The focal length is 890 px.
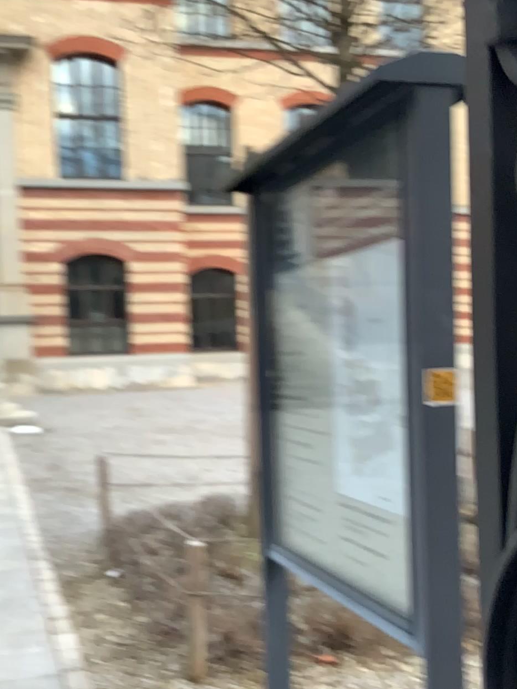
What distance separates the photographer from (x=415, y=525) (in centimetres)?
185

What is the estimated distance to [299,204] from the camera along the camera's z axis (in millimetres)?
2453

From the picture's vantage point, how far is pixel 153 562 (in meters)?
4.81

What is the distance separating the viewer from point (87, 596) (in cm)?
479

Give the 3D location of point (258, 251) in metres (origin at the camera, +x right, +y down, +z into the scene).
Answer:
(0.00, -0.28, 2.69)

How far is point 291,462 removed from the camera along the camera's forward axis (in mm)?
2557

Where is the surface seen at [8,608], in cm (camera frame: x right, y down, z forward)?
(-131, 138, 454)

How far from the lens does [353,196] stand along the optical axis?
2.16 metres

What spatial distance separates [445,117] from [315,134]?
0.59 m

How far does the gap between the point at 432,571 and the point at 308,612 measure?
281 centimetres

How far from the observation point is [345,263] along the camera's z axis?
2.19 meters

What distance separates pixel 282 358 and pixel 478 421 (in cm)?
206

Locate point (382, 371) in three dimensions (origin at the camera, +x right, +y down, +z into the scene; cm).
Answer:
(27, 6, 200)

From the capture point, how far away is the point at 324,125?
2.23 m

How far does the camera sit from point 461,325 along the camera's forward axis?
5.01 ft
